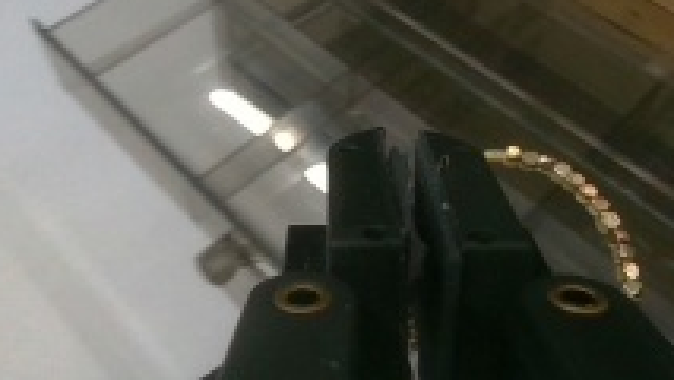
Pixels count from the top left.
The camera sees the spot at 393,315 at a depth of 8.0 cm.
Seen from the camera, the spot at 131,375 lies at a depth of 24.8 cm.
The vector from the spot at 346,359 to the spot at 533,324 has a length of 1.9 cm.
